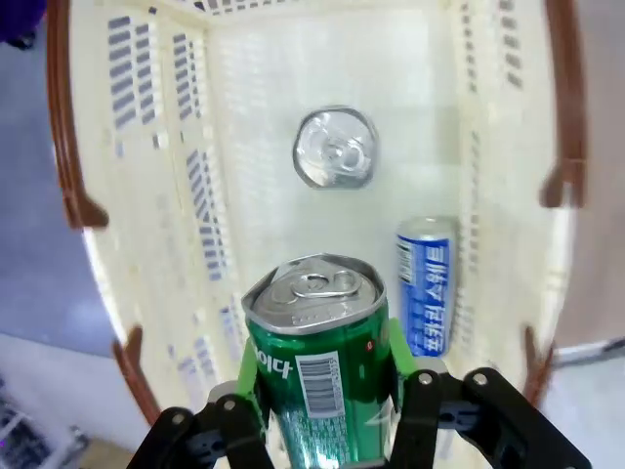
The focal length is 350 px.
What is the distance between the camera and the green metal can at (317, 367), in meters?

It's about 0.109 m away.

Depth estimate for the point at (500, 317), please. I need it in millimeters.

About 216 mm.

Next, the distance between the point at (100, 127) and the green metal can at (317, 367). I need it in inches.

Roughly 7.0 in in a straight line.

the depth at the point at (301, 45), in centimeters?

The point at (301, 45) sits about 28.9 cm away.

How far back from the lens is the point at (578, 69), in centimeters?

That's 10.1 cm.

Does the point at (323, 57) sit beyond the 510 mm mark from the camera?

No

